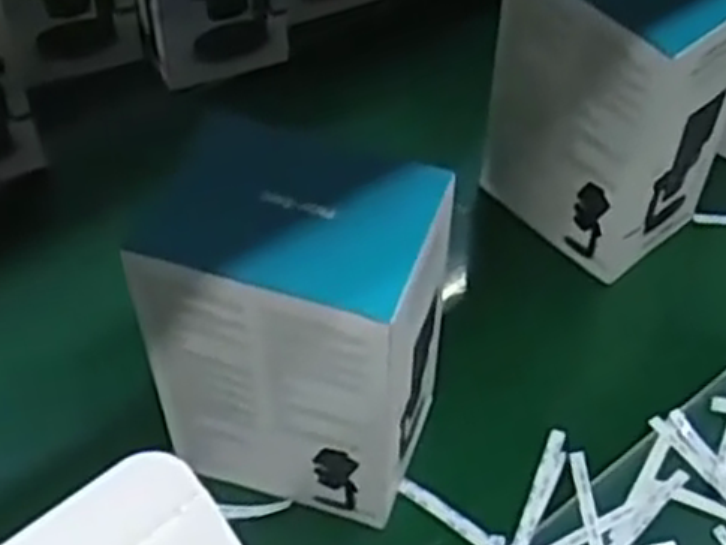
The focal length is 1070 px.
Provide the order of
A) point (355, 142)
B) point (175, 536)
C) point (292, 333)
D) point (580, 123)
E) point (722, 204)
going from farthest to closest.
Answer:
1. point (355, 142)
2. point (722, 204)
3. point (580, 123)
4. point (292, 333)
5. point (175, 536)

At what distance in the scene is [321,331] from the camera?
56.0 centimetres

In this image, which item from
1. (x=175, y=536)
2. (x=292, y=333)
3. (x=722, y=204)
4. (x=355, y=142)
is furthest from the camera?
(x=355, y=142)

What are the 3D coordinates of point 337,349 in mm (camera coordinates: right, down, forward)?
(-13, 41, 563)

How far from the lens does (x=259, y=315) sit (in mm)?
562

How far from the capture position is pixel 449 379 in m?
0.982

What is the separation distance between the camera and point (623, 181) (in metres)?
0.773

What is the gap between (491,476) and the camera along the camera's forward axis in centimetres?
98.8

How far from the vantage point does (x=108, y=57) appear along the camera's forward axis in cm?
97.6

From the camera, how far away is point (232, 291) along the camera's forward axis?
22.15 inches

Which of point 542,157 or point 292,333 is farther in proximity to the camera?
point 542,157

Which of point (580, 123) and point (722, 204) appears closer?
point (580, 123)

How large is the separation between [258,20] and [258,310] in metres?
0.464

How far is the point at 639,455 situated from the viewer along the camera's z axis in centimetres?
73.5

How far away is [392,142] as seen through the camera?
108.7cm

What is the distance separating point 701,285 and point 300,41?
1.582ft

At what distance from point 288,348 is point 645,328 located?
2.188 feet

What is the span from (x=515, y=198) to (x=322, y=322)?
1.228 feet

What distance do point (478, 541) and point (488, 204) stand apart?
33.2 cm

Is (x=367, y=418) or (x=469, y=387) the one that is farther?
(x=469, y=387)

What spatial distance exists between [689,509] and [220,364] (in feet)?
1.096

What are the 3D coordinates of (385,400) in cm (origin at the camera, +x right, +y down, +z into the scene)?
(1.2, 7.0, 58.4)

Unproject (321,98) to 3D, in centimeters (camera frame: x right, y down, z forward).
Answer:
(-4.0, -17.2, 108.0)
